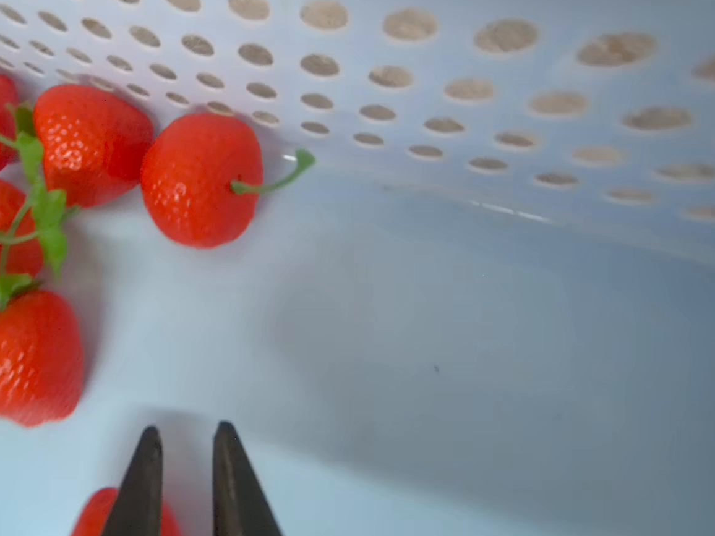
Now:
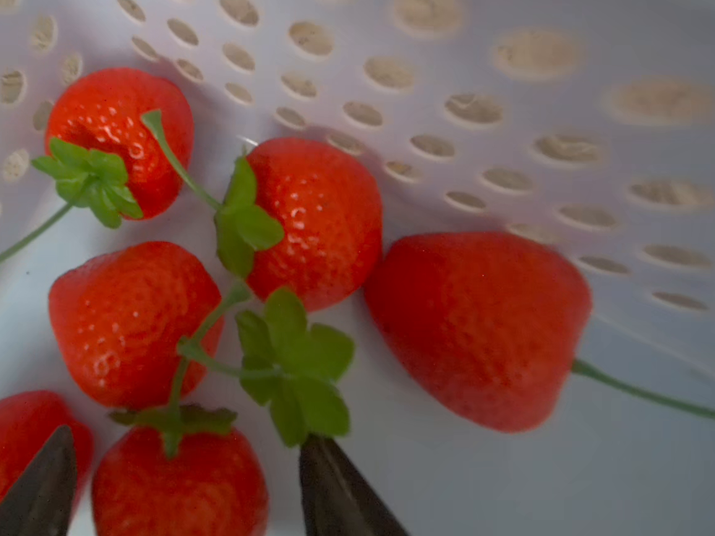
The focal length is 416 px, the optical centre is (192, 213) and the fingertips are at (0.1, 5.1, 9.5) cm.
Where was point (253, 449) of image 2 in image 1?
[61, 299]
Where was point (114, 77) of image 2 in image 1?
out of view
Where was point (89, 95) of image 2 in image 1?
out of view
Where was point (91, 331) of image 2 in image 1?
out of view
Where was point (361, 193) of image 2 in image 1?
[103, 111]
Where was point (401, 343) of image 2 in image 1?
[149, 208]
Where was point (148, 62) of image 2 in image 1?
out of view
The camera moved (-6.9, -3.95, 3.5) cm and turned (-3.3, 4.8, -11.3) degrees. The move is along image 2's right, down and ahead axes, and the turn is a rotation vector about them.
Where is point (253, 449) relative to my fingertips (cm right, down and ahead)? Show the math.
Match in image 1: (61, 299)
Lens distortion: small
Corrected for the turn = (61, 299) rotated by (3.3, -4.8, 11.3) degrees = (11, 245)
Parallax in x = 11 − 253 = -242 px
Pixels from centre = 11 − 192 = -181 px
Depth = (focal length × move right − pixels from centre × move ahead) ÷ parallax = (416 × (-6.9) − (-181) × 3.5) ÷ (-242) = (-2870.4 − (-633.5)) ÷ (-242) = -2236.9 ÷ (-242) = 9.2 cm
Right of the camera ≈ 1.4 cm
Down from the camera ≈ 4.9 cm
From the fingertips = (right, down, depth) − fingertips = (1.4, 4.9, 9.2) − (0.1, 5.1, 9.5) = (1.3, -0.2, -0.3) cm
Between the fingers? yes
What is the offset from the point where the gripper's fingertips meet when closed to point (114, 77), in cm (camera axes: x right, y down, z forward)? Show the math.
Match in image 1: out of view, so can't triangulate
Depth by eye ≈ 10.2 cm
Right of the camera ≈ -1.9 cm
Down from the camera ≈ -3.1 cm
From the fingertips = (right, down, depth) − fingertips = (-1.9, -3.1, 10.2) − (0.1, 5.1, 9.5) = (-2.0, -8.2, 0.7) cm
Between the fingers? no
